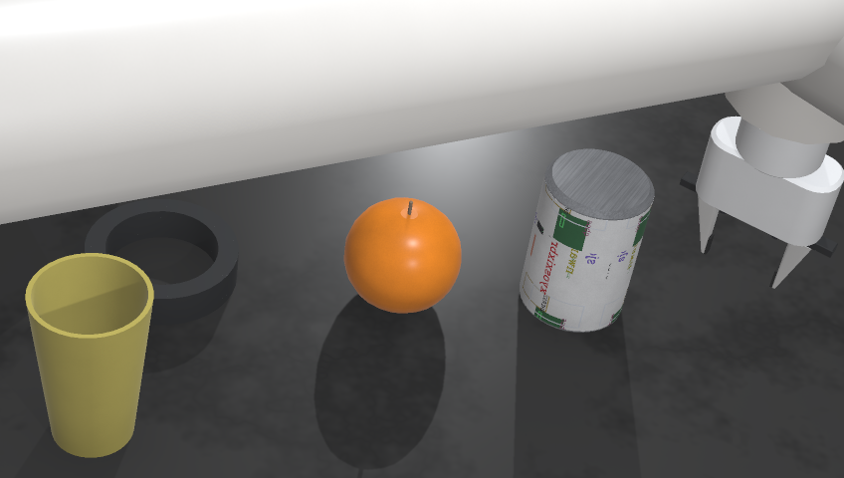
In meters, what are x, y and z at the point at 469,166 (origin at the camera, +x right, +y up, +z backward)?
(0.037, 0.056, -1.169)

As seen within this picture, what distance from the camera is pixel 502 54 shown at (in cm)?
54.4

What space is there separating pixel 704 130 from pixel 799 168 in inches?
16.60

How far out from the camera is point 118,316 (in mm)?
894

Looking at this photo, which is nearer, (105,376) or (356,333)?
(105,376)

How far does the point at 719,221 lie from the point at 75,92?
805mm

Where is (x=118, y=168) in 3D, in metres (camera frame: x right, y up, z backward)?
(-0.090, 0.021, -0.446)

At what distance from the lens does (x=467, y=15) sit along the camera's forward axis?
530 mm

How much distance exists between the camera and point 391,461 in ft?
3.044

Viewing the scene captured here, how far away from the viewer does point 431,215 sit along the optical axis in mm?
1002

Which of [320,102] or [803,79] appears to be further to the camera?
[803,79]

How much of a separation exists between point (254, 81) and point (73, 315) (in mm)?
463

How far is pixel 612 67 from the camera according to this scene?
1.946 ft

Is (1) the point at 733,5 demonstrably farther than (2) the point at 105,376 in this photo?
No

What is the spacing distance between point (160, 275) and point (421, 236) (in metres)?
0.187

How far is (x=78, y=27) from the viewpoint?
0.423 metres

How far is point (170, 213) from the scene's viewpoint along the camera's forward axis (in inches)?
41.18
